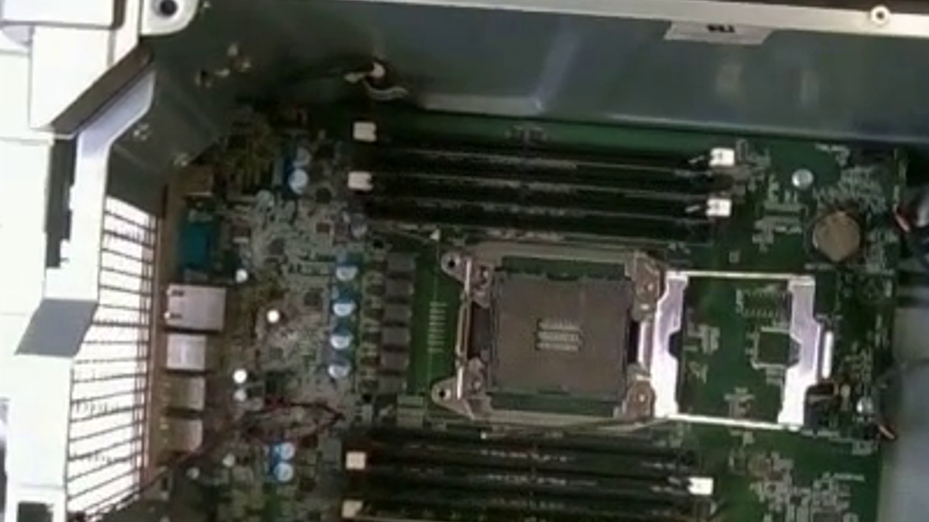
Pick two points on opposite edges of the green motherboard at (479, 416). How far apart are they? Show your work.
Actual size ~ 28.6 cm
Edge pixels: (213, 394), (878, 451)
Size in the image = sqrt((878 - 213)**2 + (451 - 394)**2) = 667 px
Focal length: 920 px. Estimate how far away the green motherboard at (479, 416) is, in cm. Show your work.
Depth = focal length * actual size / size in the image = 920 * 28.6 / 667 = 39.4 cm
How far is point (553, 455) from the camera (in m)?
0.392
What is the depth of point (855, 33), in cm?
24.1
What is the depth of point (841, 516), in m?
0.395
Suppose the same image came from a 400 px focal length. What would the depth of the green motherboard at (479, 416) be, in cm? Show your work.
Depth = focal length * actual size / size in the image = 400 * 28.6 / 667 = 17.2 cm
